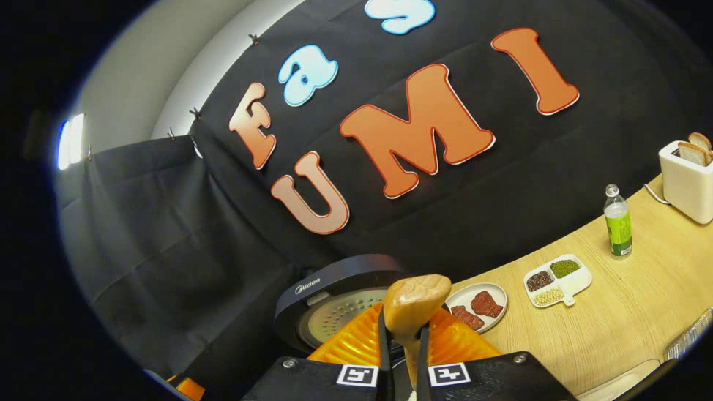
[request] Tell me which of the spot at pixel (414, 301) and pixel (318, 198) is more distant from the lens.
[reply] pixel (318, 198)
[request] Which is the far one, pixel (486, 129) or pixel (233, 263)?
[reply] pixel (233, 263)
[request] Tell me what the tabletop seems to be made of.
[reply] The tabletop seems to be made of light-coloured wood.
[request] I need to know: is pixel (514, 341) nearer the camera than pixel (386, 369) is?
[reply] no
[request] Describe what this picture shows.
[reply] A gripper with orange fingers holds a wooden-looking object near a table with food items and a Midea appliance, in front of a black curtain decorated with large letters.
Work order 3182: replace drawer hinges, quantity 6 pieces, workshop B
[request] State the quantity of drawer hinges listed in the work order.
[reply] The work order lists 6 pieces.
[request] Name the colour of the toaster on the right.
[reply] White
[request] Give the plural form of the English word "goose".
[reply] Geese
